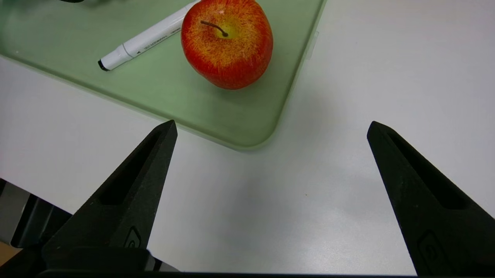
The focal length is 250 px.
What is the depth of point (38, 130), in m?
0.306
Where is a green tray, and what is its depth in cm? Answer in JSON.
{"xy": [59, 34], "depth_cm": 30.7}
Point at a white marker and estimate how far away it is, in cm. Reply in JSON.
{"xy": [167, 27], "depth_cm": 26.7}
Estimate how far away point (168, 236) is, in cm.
26.7
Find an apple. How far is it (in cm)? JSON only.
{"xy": [226, 33], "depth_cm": 20.4}
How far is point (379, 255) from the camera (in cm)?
23.0
